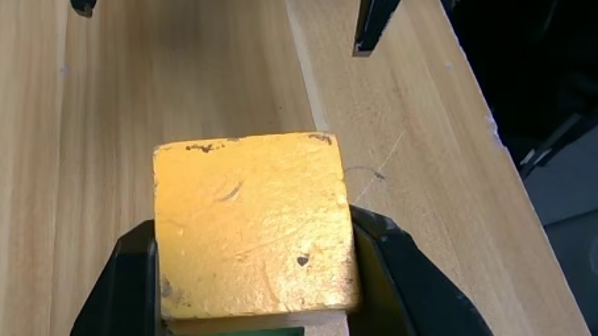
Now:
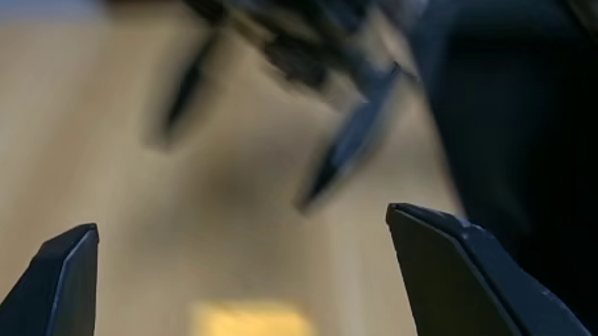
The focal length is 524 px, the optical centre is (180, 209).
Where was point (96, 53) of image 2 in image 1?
out of view
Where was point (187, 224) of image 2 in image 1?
[148, 66]
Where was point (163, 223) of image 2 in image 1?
[118, 69]
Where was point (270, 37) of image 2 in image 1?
out of view
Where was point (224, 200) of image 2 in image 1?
[189, 31]
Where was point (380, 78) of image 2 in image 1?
out of view
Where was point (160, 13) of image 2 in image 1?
out of view
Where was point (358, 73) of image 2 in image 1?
out of view
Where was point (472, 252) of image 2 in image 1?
on the gripper
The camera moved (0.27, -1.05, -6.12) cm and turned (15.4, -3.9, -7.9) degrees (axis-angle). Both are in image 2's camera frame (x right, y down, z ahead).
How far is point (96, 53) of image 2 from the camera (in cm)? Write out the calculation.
Match in image 1: out of view, so can't triangulate
Depth by eye ≈ 54.0 cm
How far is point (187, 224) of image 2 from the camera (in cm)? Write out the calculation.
Match in image 1: (148, 66)
Lens distortion: small
With the camera's turn undone = (148, 66) rotated by (-15.4, 3.9, 7.9) degrees = (194, 209)
Shift in y = 209 − 224 = -15 px
Pixels from centre = 209 − 209 = 0 px
Depth = (focal length × move down − pixels from centre × move ahead) / shift = (524 × (-1.05) − 0 × (-6.12)) / (-15) = (-550.2 − 0) / (-15) = -550.2 / (-15) = 36.7 cm
